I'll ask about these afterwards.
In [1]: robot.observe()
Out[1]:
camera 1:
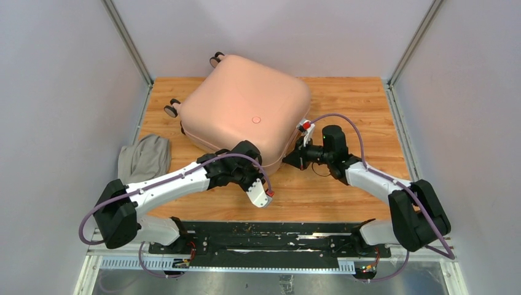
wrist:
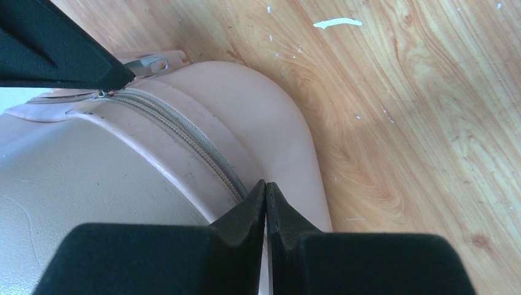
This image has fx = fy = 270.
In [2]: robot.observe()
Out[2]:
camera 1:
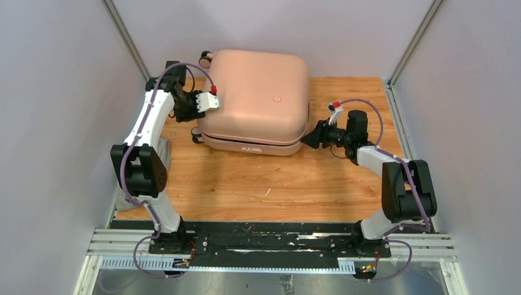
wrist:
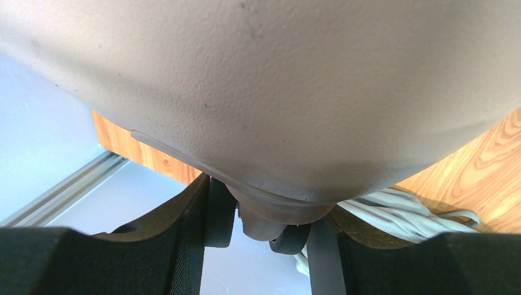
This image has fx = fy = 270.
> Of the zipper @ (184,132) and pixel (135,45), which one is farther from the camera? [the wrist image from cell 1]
That's pixel (135,45).
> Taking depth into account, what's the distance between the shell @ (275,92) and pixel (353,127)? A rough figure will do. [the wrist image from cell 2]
roughly 0.02m
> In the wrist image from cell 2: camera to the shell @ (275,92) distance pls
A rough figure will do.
About 0.06m.
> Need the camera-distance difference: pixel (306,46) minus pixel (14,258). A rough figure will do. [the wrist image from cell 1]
Approximately 0.11m.
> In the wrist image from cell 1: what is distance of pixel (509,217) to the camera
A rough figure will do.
0.19m or so.
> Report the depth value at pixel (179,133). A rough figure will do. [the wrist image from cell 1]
Roughly 0.13m from the viewpoint.
